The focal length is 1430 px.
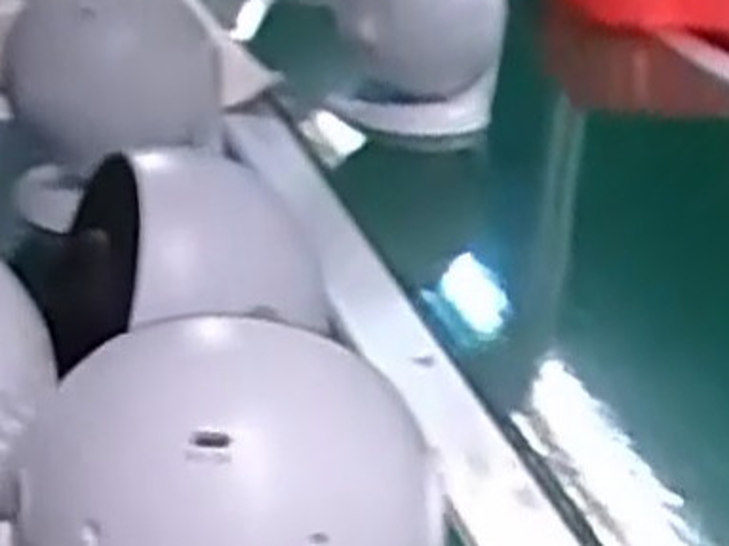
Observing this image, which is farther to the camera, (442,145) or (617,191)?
(617,191)

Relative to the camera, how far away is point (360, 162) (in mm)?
1078

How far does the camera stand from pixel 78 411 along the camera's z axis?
0.417 metres

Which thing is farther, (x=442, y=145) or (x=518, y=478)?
(x=442, y=145)

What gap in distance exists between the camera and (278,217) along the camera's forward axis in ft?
1.741

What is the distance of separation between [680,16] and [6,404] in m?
1.070

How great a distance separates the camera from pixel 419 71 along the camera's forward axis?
3.227ft

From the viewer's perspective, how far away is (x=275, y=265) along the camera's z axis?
542 millimetres

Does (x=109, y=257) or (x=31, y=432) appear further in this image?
(x=109, y=257)

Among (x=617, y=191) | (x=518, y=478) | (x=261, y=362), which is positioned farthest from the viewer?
(x=617, y=191)

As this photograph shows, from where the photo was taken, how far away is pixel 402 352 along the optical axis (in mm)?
705

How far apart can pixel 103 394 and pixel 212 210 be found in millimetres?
117

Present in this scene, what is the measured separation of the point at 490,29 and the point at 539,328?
44.2 cm

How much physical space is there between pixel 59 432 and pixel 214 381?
0.055 m

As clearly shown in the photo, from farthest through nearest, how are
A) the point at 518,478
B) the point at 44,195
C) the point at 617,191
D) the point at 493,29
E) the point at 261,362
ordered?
the point at 617,191 → the point at 493,29 → the point at 44,195 → the point at 518,478 → the point at 261,362

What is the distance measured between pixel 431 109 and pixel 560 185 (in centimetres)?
41.7

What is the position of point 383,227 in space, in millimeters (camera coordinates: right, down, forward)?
(16, -38, 1178)

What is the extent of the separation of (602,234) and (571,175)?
0.447 feet

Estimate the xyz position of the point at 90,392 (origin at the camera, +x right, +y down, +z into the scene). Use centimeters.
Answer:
(-7.8, 3.4, 41.1)

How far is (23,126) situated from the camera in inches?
34.11

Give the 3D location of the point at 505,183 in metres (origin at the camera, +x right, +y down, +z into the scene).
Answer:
(0.116, -0.074, 1.183)

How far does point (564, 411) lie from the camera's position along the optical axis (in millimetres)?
1499

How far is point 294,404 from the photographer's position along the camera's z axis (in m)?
0.407
